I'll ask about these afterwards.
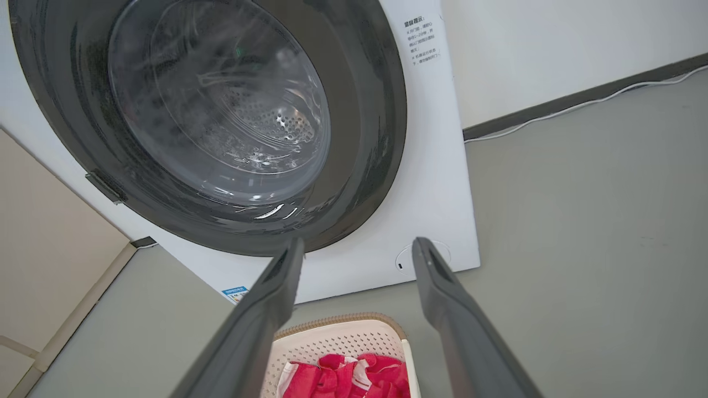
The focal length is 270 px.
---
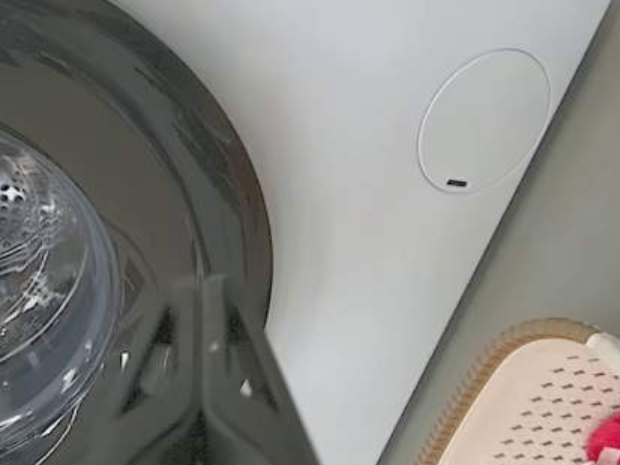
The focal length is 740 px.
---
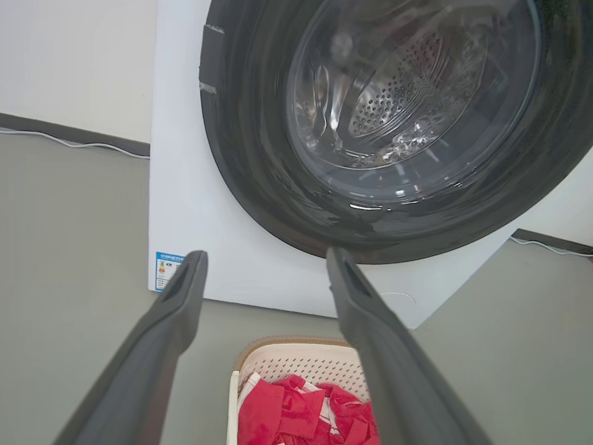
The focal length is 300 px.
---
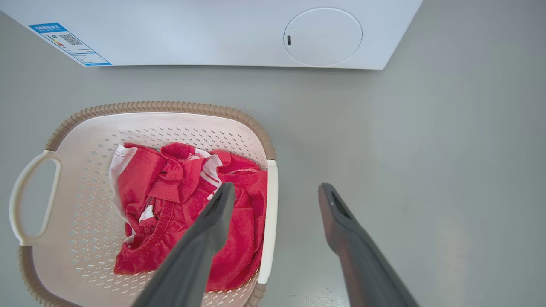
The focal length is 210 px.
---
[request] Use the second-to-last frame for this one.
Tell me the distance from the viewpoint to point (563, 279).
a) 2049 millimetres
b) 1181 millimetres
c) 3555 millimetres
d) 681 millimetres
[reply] b)
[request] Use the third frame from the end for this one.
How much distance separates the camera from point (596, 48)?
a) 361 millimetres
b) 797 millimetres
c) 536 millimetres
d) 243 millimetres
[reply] c)
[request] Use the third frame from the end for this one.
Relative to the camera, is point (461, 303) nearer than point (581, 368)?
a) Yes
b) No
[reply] b)
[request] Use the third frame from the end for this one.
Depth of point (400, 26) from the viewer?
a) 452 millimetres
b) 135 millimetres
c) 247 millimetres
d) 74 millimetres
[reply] a)
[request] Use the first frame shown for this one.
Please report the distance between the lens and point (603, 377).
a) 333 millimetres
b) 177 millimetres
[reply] a)
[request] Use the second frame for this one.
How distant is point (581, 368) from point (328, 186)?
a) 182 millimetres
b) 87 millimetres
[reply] a)
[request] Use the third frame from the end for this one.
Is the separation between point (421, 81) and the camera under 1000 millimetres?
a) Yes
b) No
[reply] a)
